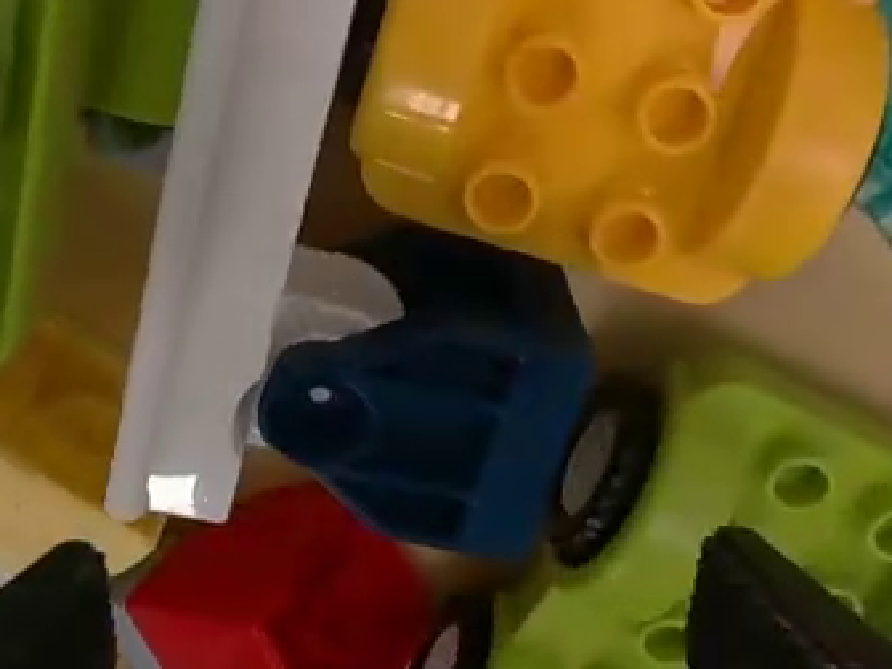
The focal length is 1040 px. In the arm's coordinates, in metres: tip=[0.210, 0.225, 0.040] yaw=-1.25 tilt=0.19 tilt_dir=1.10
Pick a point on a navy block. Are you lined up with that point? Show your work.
Navy block: at (444, 404)
Spot straight below the gripper: (442, 403)
Error right in the image: about 0.001 m
Error up in the image: about 0.000 m
Image right, in the arm's axes = (cos(yaw), sin(yaw)) = (cos(-1.25), sin(-1.25)) = (0.315, -0.949)
Image up, in the arm's axes = (-sin(yaw), cos(yaw)) = (0.949, 0.315)
Move = error right * image right + error up * image up = 0.001 * (0.315, -0.949) + 0.000 * (0.949, 0.315) = (0.000, -0.001) m
New position = tip + move = (0.210, 0.225) + (0.000, -0.001) = (0.210, 0.224) m
Distance to move = sqrt(0.000^2 + (-0.001)^2) = 0.001 m
Lined up (within 0.02 m)? 0.001 < 0.02, so yes
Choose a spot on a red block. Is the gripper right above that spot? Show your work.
Red block: at (288, 627)
Spot straight below the gripper: (442, 403)
Error right in the image: about -0.024 m
Error up in the image: about -0.046 m
Image right, in the arm's axes = (cos(yaw), sin(yaw)) = (cos(-1.25), sin(-1.25)) = (0.315, -0.949)
Image up, in the arm's axes = (-sin(yaw), cos(yaw)) = (0.949, 0.315)
Move = error right * image right + error up * image up = -0.024 * (0.315, -0.949) + (-0.046) * (0.949, 0.315) = (-0.051, 0.008) m
New position = tip + move = (0.210, 0.225) + (-0.051, 0.008) = (0.159, 0.233) m
Distance to move = sqrt((-0.051)^2 + 0.008^2) = 0.052 m
Lined up (within 0.02 m)? 0.052 >= 0.02, so no
